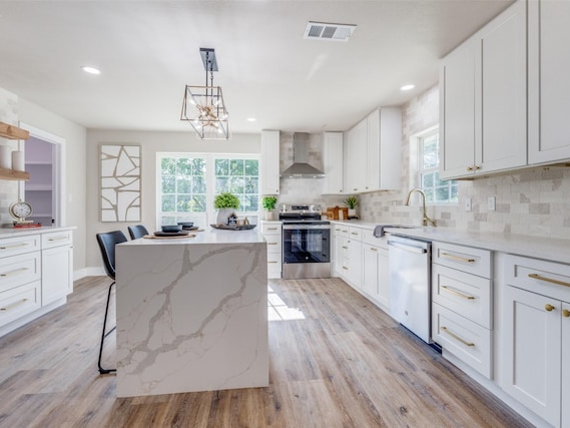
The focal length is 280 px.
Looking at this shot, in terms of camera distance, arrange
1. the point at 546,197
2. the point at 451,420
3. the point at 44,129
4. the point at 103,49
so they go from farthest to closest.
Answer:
the point at 44,129, the point at 103,49, the point at 546,197, the point at 451,420

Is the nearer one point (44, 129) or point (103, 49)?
point (103, 49)

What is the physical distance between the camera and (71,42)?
7.38ft

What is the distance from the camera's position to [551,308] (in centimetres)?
131

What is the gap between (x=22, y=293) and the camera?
2.60m

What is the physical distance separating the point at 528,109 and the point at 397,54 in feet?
3.85

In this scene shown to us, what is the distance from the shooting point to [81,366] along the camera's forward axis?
6.53 feet

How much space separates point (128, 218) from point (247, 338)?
4019 mm

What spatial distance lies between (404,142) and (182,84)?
2.79m

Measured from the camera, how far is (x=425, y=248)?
223 centimetres

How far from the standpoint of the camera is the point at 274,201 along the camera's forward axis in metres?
4.93

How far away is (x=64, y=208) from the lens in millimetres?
4124

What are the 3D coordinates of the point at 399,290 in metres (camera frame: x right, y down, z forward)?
(1.06, 0.71, 2.62)

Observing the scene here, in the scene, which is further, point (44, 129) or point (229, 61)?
point (44, 129)

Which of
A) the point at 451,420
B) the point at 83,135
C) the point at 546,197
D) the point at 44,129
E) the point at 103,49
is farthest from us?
the point at 83,135

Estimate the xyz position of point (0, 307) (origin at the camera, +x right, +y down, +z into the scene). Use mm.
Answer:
(-2446, 801, 2356)

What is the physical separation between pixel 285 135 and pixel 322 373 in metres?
4.12

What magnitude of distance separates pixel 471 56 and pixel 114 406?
341 centimetres

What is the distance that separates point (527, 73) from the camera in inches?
68.9

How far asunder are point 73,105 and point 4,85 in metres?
0.69

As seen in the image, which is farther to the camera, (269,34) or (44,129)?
(44,129)

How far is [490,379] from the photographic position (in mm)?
1670

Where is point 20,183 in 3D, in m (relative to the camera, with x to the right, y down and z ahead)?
(-3.18, -0.36, 3.30)
